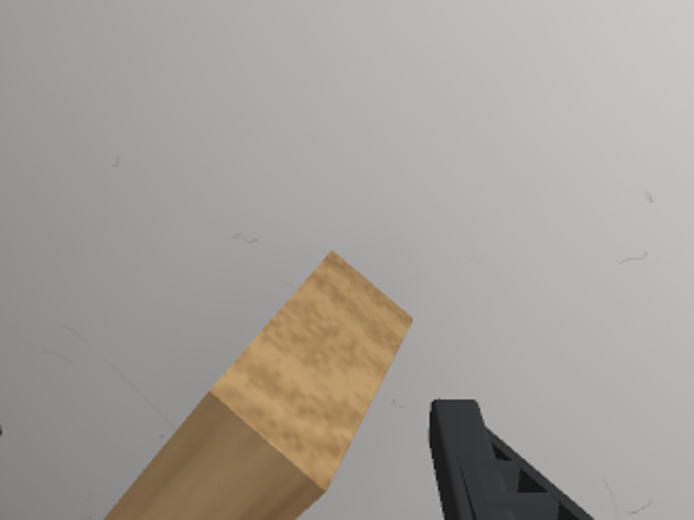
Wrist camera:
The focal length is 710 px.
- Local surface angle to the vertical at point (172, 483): 90 deg
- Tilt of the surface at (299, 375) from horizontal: 90 deg
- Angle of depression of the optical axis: 59 deg
